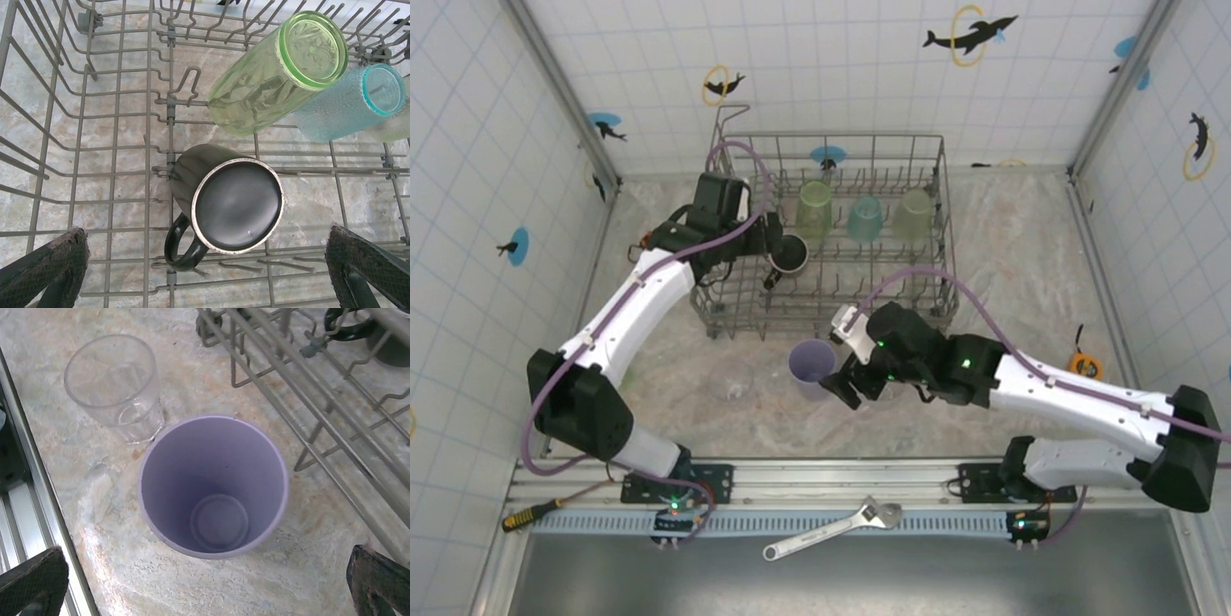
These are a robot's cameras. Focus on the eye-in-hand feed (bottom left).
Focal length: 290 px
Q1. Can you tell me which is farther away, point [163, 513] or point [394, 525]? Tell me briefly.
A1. point [394, 525]

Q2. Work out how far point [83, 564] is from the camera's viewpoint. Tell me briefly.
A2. Around 281 mm.

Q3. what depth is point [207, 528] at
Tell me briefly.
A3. It's about 283 mm away.

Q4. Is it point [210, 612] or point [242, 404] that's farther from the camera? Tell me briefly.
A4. Point [242, 404], by depth.

